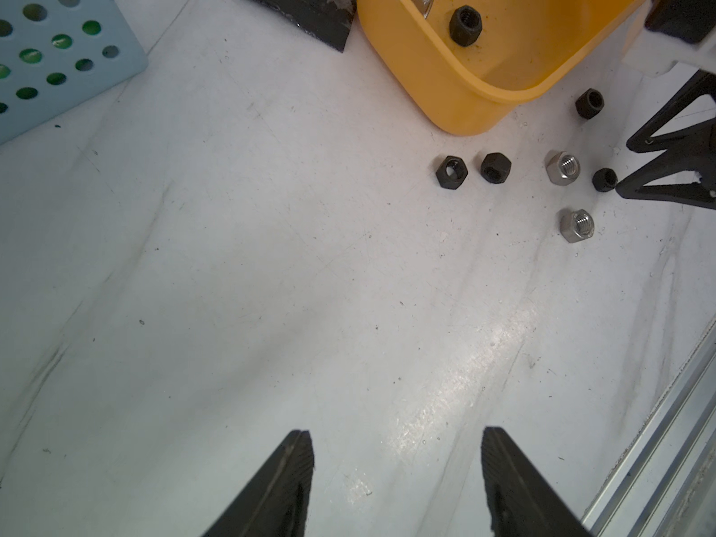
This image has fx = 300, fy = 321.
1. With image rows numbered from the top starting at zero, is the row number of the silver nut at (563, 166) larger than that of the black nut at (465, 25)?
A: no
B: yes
B
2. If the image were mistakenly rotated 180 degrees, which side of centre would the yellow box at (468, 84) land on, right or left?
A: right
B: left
B
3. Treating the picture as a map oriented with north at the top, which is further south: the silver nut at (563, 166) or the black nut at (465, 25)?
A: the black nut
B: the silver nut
B
